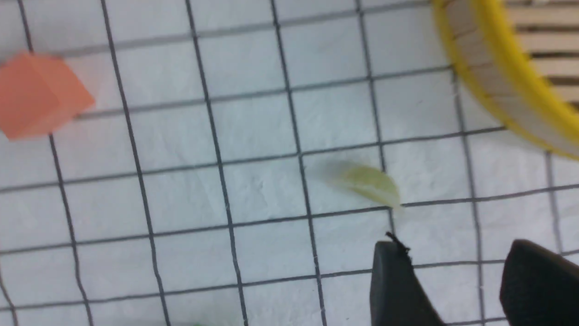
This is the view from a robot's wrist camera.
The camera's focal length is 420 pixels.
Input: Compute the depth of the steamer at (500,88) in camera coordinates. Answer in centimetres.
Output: 20.8cm.
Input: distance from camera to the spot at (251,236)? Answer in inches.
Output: 10.2in.
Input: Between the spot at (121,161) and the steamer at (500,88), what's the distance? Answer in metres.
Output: 0.216m.
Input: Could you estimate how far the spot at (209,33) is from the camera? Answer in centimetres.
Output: 25.2cm.
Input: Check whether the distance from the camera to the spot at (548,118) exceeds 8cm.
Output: Yes.
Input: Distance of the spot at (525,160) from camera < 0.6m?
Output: Yes.
